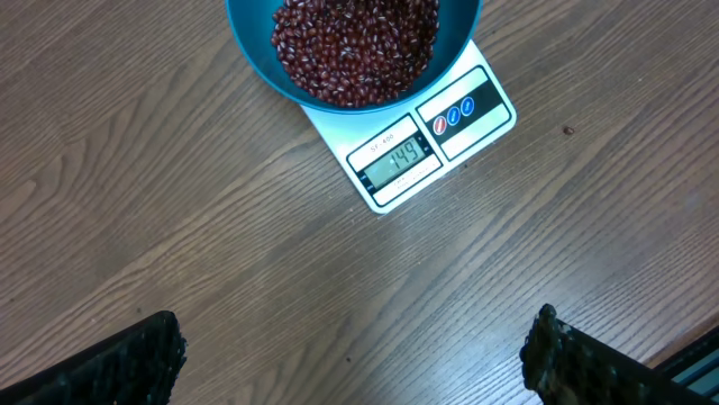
Tell me which way, left or right, the TCP should go for the white scale at (478, 124). -> right
Range to the white scale at (478, 124) in centimetres? Roughly is fine. Don't use digits. -> thirty-two centimetres
